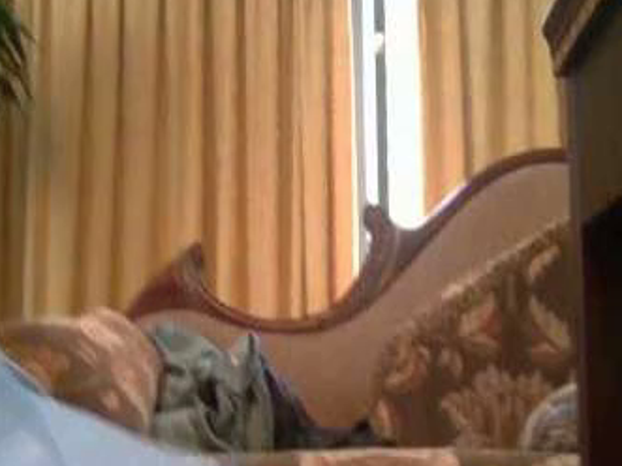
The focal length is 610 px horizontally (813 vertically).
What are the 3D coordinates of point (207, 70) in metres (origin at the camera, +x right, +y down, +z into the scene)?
(-0.439, -0.506, 2.607)

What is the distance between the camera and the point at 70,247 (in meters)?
2.58

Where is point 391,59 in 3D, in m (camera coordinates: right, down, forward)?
(0.326, -0.530, 2.623)

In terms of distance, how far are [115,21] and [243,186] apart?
2.598 feet

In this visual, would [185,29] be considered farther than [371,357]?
Yes

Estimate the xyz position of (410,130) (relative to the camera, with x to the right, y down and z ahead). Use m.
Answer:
(0.397, -0.304, 2.557)

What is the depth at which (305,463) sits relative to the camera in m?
0.91

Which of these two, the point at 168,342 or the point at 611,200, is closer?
the point at 611,200

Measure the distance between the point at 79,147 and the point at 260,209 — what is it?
2.695 feet

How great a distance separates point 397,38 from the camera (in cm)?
262.5

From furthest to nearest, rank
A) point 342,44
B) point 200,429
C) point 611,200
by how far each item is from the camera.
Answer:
point 342,44, point 200,429, point 611,200

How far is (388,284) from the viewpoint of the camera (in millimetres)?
1897

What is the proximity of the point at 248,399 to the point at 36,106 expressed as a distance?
69.72 inches

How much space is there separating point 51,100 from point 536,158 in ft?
6.45

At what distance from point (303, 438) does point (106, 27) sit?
5.988 ft

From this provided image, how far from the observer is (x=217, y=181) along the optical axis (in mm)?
2564

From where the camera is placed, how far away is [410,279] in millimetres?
1881

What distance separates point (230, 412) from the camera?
1.39 m

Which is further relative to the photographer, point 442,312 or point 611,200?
point 442,312

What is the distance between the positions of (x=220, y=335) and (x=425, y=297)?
0.62 metres

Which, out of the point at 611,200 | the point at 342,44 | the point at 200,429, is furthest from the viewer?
the point at 342,44

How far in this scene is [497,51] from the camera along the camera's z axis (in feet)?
8.37

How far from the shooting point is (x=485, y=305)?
61.78 inches
